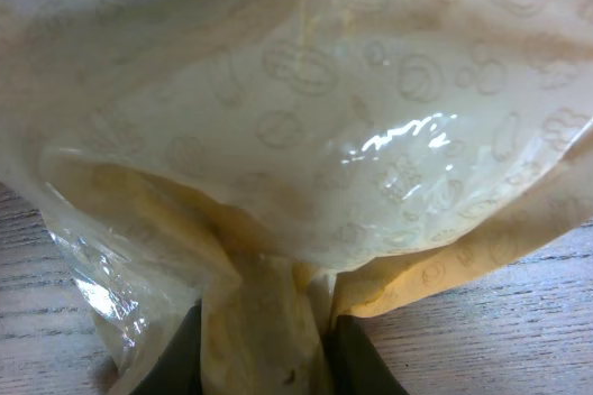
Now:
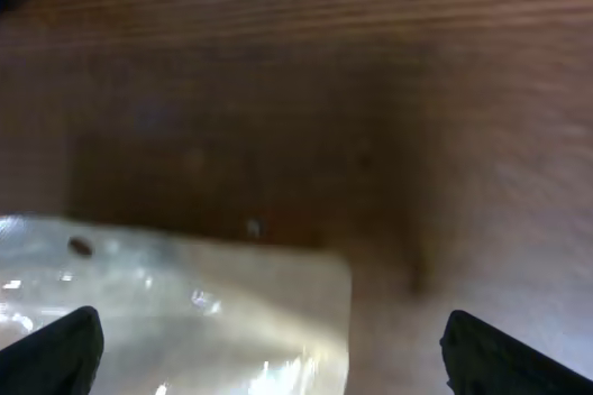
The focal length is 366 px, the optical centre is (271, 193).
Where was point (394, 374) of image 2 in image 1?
out of view
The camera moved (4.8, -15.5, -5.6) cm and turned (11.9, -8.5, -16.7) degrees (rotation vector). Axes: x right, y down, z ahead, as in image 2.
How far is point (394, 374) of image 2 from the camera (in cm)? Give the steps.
In image 1: out of view, so can't triangulate
Depth by eye ~ 11.3 cm
